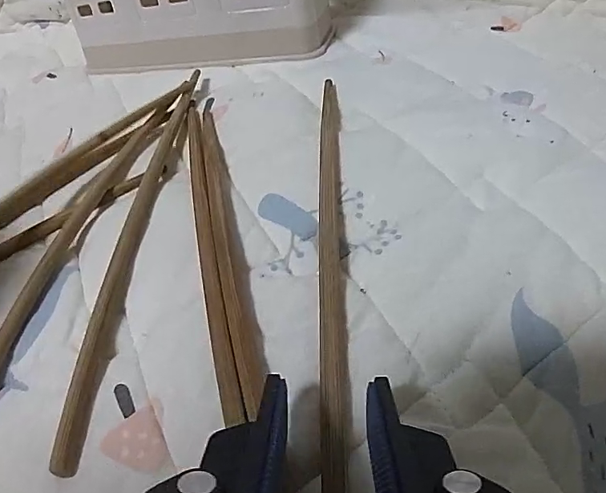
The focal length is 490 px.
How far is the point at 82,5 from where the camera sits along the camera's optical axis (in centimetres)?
30.2

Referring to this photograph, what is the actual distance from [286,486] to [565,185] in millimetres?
165

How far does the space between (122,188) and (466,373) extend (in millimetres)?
173

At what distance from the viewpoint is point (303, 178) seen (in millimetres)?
212

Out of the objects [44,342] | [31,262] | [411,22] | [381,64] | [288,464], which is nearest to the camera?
[288,464]

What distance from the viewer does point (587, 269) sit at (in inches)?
6.19

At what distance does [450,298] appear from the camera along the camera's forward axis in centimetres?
15.8

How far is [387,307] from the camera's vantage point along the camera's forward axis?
0.159 metres

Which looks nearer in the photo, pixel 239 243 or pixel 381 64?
pixel 239 243

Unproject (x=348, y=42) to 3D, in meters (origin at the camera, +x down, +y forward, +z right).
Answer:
(-0.137, 0.313, 0.030)

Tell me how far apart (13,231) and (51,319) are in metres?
0.075

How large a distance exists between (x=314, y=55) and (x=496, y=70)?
115 millimetres

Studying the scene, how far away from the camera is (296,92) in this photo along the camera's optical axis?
0.269m

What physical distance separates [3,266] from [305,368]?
0.155m

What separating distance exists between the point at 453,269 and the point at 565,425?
0.067m

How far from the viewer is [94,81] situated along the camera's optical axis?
332 millimetres

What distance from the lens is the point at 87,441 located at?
0.137 meters

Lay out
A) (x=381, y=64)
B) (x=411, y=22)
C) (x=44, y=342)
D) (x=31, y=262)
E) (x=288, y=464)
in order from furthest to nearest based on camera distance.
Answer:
(x=411, y=22) > (x=381, y=64) > (x=31, y=262) > (x=44, y=342) > (x=288, y=464)

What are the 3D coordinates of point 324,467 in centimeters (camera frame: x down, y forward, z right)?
(5.9, 12.3, 0.5)

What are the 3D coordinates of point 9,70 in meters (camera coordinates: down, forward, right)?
(-0.166, 0.381, -0.274)

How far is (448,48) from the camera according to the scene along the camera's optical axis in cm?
29.5

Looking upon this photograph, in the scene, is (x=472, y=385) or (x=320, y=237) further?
(x=320, y=237)

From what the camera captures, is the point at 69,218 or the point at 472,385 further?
the point at 69,218
